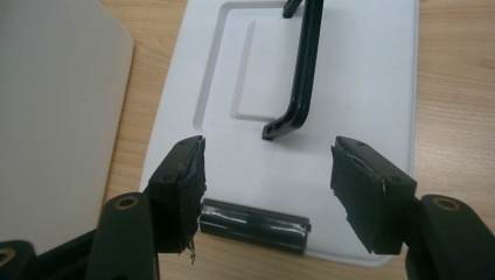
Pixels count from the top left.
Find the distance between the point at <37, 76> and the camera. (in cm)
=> 15.4 cm or so.
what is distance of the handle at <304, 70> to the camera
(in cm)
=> The handle at <304, 70> sits about 13.1 cm away.
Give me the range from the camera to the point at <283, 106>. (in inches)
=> Approximately 6.8 in.
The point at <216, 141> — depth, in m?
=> Its depth is about 0.177 m.
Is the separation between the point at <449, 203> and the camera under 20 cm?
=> yes
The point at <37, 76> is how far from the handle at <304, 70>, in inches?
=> It comes to 6.3 in.
